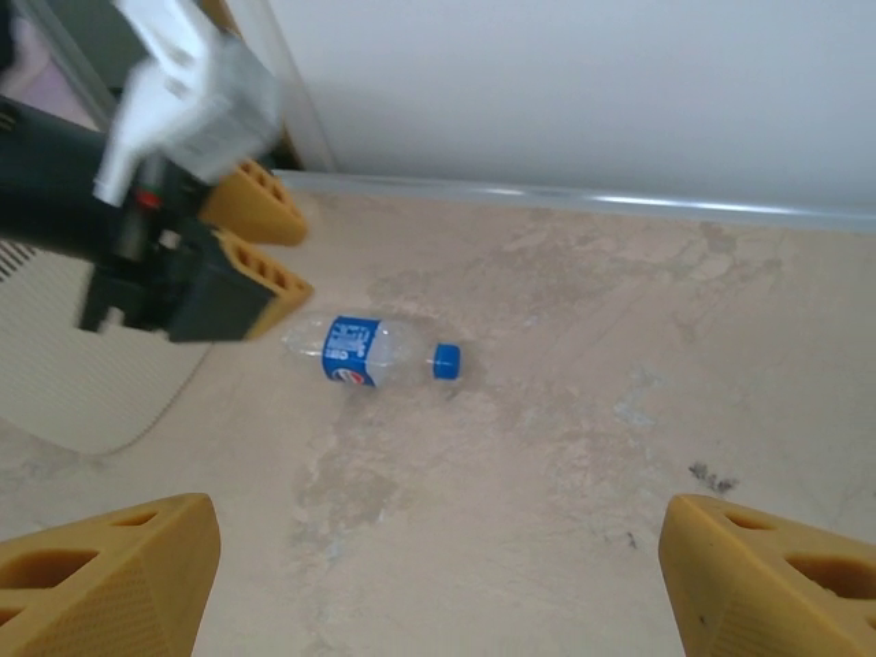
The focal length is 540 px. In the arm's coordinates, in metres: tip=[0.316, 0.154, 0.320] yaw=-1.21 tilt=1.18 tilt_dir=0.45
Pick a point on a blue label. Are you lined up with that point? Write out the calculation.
Blue label: pixel (345, 349)
Going straight down, the gripper lands: below the picture
Gap right in the picture ~ -0.135 m
Gap up in the picture ~ 0.246 m
Picture right, in the arm's axes = (cos(yaw), sin(yaw)) = (cos(-1.21), sin(-1.21)) = (0.353, -0.936)
Picture up, in the arm's axes = (-sin(yaw), cos(yaw)) = (0.936, 0.353)
Move = gap right * picture right + gap up * picture up = -0.135 * (0.353, -0.936) + 0.246 * (0.936, 0.353) = (0.183, 0.213) m
Goal = tip + move = (0.316, 0.154) + (0.183, 0.213) = (0.499, 0.367) m
Distance to move = sqrt(0.183**2 + 0.213**2) = 0.281 m
Lined up (within 0.02 m)? 0.281 >= 0.02, so no
